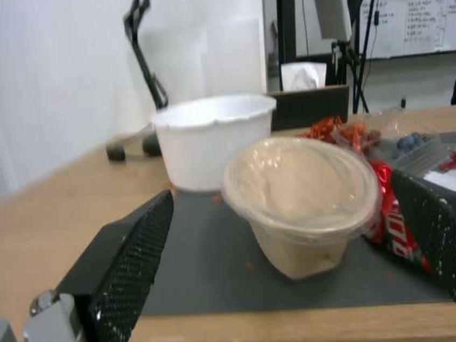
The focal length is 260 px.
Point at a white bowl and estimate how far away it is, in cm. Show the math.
Pixel: (216, 139)
Opposite edges: (161, 153), (270, 133)
Apparent size = √((270 - 161)² + (153 - 133)²) = 111 px
Real size ≈ 18.0 cm
Distance = focal length · real size / apparent size = 260 · 18.0 / 111 = 42.2 cm
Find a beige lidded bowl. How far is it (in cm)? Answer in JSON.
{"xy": [301, 201], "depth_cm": 27.2}
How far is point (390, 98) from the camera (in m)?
2.759
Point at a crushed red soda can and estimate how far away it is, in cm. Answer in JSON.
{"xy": [395, 228], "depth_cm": 24.1}
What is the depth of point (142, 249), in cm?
9.1
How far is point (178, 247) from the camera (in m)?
0.306
